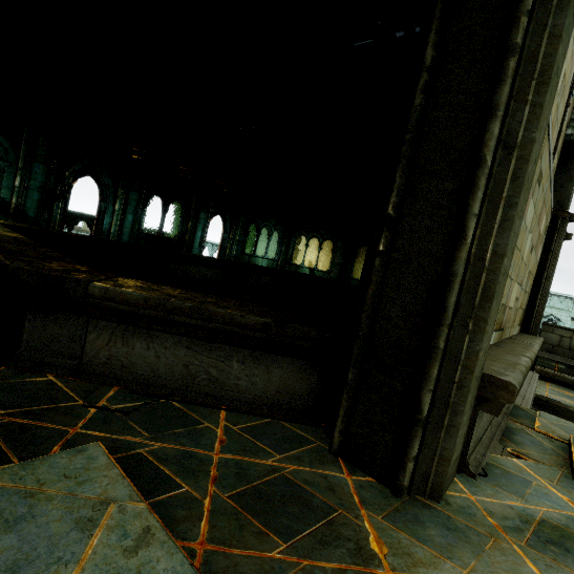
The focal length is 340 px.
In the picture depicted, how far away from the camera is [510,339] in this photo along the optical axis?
6.11 metres

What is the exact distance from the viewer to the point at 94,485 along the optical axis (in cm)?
166

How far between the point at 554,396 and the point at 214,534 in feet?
33.0

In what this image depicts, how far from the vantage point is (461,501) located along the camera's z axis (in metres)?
2.48

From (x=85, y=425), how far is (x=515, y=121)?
3.48 metres

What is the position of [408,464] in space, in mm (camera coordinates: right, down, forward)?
(798, 1169, 2306)

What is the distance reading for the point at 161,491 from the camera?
73.7 inches

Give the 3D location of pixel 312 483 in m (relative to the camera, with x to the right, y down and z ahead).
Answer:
(0.16, 1.28, 2.26)

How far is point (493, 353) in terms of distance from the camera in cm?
400

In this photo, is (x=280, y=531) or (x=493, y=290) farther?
(x=493, y=290)

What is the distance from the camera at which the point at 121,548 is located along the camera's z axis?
138 centimetres

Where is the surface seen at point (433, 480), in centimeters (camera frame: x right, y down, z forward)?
(100, 131, 239)

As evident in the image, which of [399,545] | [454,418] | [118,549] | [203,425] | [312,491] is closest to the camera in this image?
[118,549]

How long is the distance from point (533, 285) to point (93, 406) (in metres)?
9.59

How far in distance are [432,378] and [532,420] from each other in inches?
140

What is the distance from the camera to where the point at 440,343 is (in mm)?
2232

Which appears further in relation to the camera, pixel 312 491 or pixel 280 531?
pixel 312 491

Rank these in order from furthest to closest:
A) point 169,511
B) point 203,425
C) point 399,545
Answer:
1. point 203,425
2. point 399,545
3. point 169,511

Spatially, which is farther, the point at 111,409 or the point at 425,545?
the point at 111,409

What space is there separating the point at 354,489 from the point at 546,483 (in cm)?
194

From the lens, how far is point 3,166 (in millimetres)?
9887

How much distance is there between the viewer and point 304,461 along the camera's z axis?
97.7 inches

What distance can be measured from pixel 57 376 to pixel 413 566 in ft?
9.39
